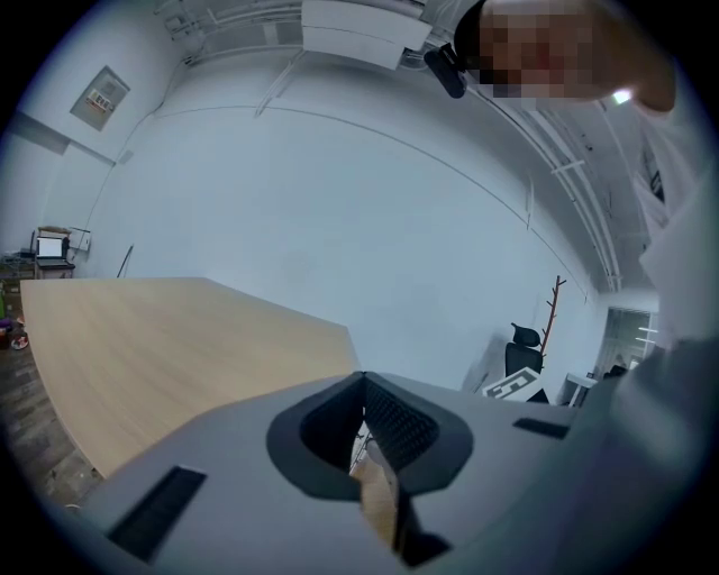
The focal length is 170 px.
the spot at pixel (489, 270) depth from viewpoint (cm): 112.9
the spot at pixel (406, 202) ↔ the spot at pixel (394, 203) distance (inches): 3.1
